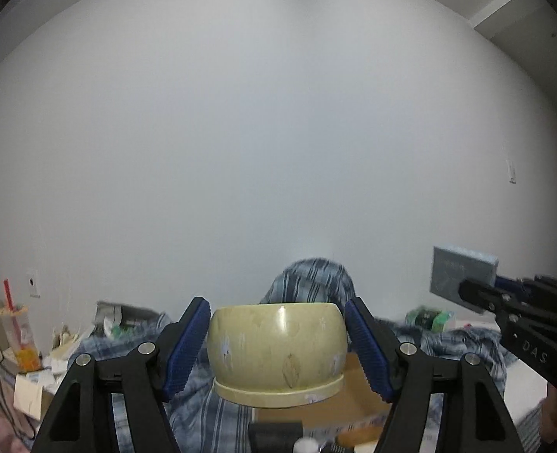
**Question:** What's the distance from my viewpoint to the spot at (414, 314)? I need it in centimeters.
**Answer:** 57.0 cm

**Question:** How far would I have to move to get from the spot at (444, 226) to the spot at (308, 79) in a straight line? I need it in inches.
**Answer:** 25.4 in

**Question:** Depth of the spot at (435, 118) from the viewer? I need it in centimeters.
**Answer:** 66.0 cm

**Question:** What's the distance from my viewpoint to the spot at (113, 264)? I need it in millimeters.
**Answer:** 555 mm

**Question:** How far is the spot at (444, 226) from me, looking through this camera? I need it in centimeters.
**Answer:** 67.2 cm

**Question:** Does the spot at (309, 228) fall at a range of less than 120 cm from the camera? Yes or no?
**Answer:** Yes

